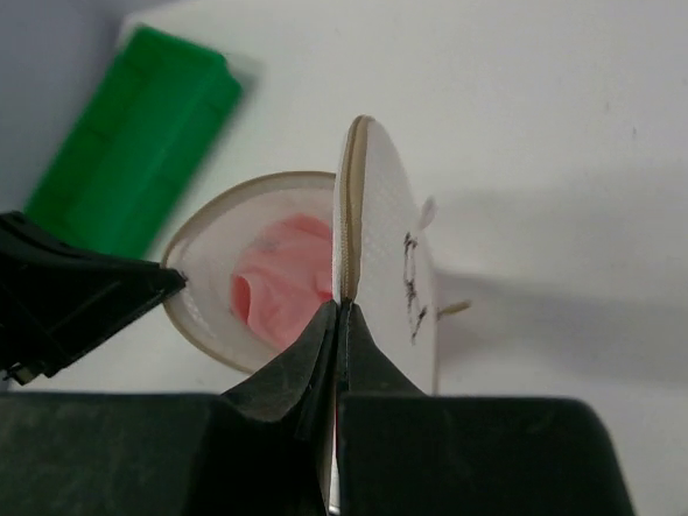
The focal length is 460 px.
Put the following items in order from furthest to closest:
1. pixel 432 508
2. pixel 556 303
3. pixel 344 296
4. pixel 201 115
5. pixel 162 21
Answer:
pixel 162 21
pixel 201 115
pixel 556 303
pixel 344 296
pixel 432 508

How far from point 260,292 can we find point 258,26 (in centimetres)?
52.1

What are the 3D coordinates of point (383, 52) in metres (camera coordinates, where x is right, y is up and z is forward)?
(0.048, 0.252, 0.560)

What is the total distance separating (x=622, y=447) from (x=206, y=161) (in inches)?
23.10

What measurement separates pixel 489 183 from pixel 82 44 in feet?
2.680

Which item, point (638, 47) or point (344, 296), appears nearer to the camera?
point (344, 296)

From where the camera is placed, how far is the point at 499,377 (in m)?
0.396

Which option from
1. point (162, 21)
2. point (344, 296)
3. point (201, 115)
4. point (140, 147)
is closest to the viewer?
point (344, 296)

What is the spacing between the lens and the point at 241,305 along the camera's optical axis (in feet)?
1.093

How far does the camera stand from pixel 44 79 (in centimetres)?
80.3

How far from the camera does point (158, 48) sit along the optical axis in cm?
75.4

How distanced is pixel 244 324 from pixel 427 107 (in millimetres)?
324

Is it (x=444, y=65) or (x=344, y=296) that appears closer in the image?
(x=344, y=296)

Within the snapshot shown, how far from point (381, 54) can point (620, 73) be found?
26.8 cm

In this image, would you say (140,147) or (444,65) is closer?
(444,65)

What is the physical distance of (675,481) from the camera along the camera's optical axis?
32.1 cm

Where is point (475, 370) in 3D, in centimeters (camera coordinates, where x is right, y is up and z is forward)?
(11.8, -10.1, 40.8)

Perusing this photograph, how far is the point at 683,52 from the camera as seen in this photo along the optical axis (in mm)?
396

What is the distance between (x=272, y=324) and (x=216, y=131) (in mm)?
416

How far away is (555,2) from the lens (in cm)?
46.9

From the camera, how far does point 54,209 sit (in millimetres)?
761

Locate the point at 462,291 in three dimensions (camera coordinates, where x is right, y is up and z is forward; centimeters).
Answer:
(11.2, -3.2, 43.3)

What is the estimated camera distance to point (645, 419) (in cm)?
33.9
